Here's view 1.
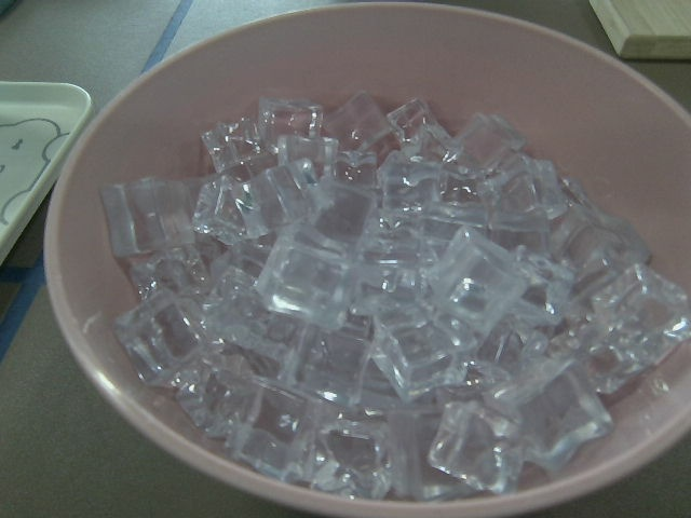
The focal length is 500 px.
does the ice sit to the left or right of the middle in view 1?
left

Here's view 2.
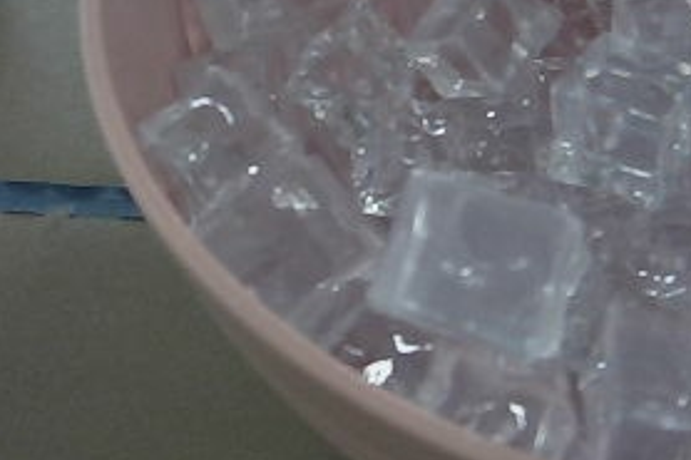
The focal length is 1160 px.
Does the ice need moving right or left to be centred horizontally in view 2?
left

